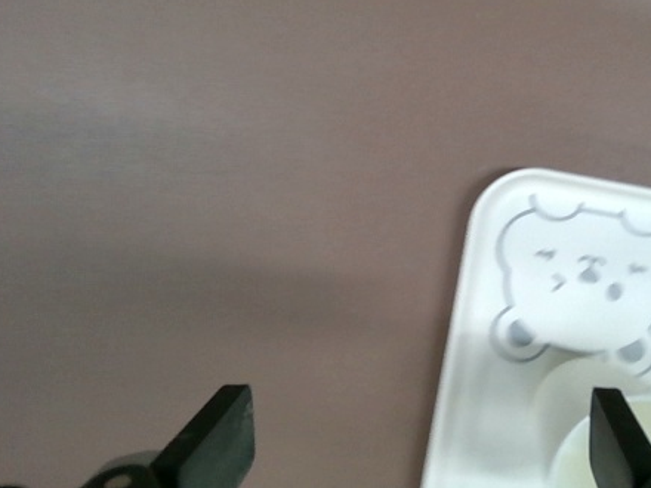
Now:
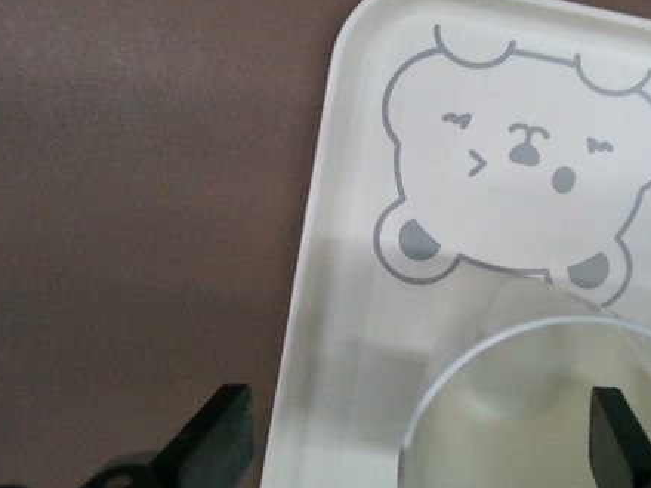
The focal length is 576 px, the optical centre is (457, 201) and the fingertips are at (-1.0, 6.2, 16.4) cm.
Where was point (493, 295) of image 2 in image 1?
[569, 369]
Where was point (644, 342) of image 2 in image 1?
out of view
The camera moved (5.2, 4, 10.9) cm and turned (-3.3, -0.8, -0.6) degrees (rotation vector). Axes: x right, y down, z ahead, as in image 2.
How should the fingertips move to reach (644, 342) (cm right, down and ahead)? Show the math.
Match in image 1: out of view, so can't triangulate
Depth by eye ≈ 18.2 cm
Right of the camera = (x - centre x) × depth / focal length = (644 - 457) × 18.2 / 576 = 5.9 cm
Down from the camera = (y - centre y) × depth / focal length = (342 - 201) × 18.2 / 576 = 4.5 cm
Offset = (right, down, depth) - fingertips = (5.9, 4.5, 18.2) - (-1.0, 6.2, 16.4) = (6.9, -1.7, 1.8) cm
Between the fingers? no
